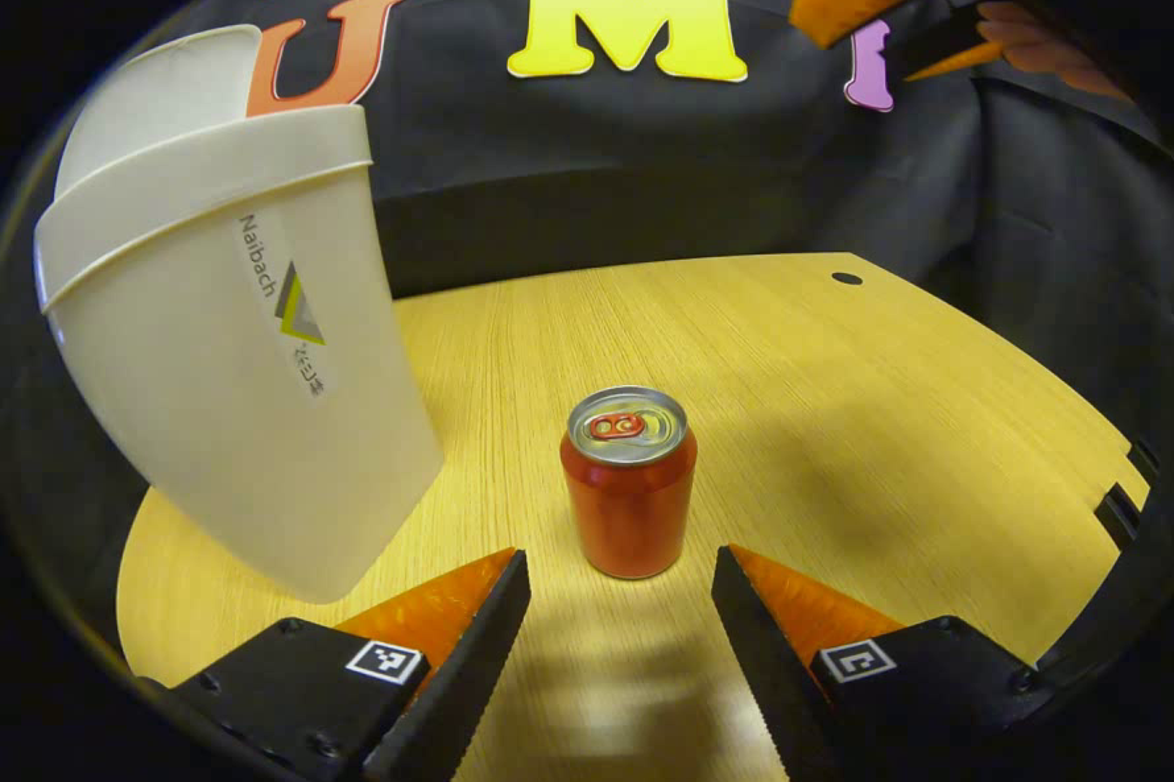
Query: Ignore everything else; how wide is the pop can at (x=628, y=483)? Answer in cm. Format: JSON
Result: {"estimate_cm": 5}
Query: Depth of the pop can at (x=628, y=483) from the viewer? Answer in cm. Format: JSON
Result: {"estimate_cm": 16}
